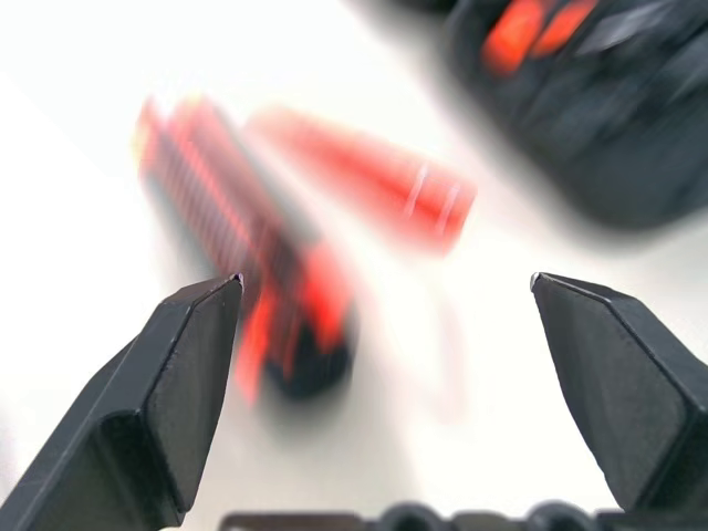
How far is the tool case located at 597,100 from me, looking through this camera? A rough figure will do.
Approximately 19 centimeters.
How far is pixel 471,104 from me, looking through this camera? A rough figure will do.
Approximately 20 centimeters.
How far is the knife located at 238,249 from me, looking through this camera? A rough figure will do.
Approximately 15 centimeters.
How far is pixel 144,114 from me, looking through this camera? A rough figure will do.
Approximately 19 centimeters.
